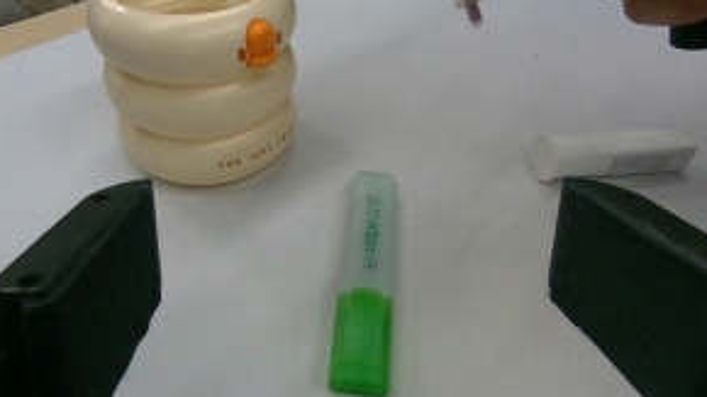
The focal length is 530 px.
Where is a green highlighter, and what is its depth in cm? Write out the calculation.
Location: (362, 334)
Edge pixels: (342, 282), (391, 285)
Size in the image = sqrt((391 - 342)^2 + (285 - 282)^2) = 49 px
Actual size ≈ 2.1 cm
Distance from the camera = focal length * actual size / size in the image = 530 * 2.1 / 49 = 22.7 cm
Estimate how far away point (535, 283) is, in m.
0.251
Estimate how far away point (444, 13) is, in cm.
47.4
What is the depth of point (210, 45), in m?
0.234
